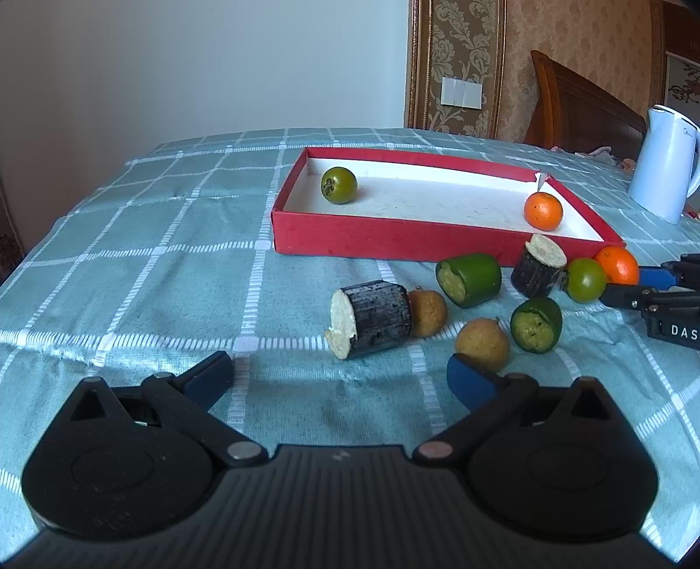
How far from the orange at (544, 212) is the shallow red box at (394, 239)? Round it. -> My estimate is 18 cm.
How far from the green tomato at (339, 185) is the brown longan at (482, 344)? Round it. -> My estimate is 20 cm.
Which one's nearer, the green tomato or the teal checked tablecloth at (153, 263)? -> Pretty sure it's the teal checked tablecloth.
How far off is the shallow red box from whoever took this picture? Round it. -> Looks like 22 cm.
